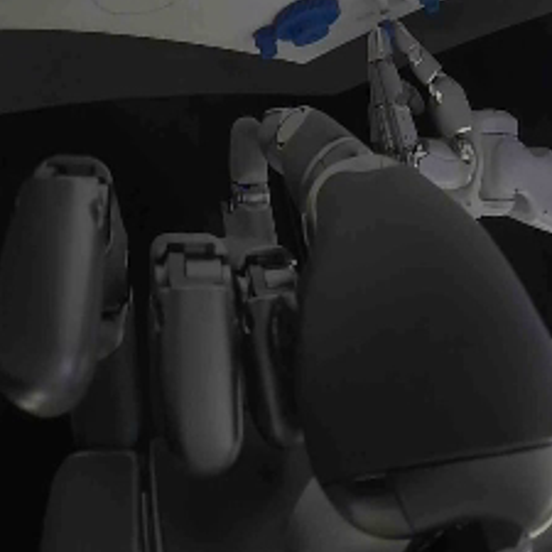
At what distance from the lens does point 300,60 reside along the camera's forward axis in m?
0.37

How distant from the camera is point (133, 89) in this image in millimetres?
283

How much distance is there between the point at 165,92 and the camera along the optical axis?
12.78 inches

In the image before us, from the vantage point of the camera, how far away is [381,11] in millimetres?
285

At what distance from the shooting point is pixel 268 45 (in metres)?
0.26

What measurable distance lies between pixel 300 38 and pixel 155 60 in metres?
0.12

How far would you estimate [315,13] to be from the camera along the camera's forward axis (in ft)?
0.74

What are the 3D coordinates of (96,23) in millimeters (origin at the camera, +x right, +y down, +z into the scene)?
(-111, -113, 156)

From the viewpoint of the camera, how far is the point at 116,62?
21.4cm

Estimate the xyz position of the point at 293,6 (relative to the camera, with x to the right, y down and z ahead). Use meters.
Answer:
(0.010, -0.169, 0.222)

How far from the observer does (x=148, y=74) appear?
262 millimetres

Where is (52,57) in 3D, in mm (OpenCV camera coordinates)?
(-149, -104, 167)

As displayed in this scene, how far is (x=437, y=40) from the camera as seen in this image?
0.49 meters

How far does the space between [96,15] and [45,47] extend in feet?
0.13
